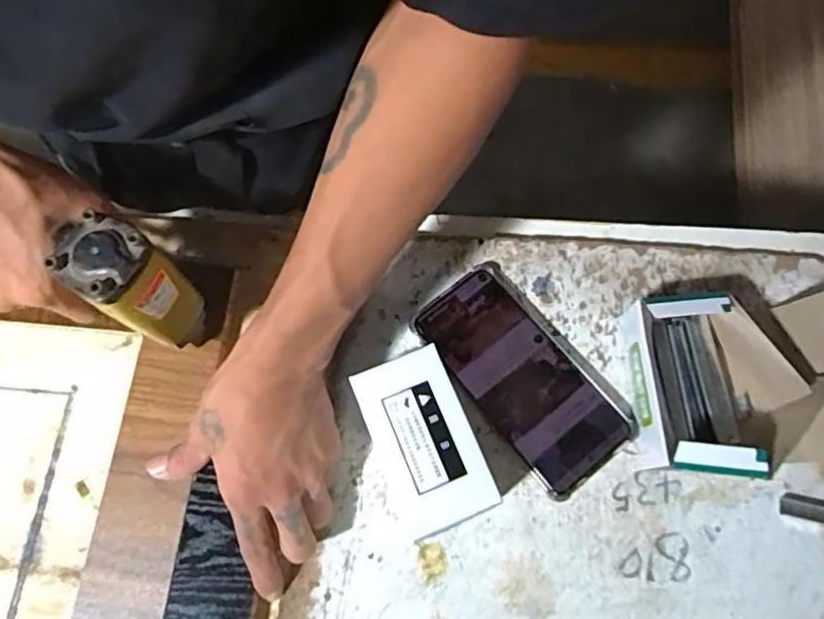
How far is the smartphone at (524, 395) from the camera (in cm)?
43.4
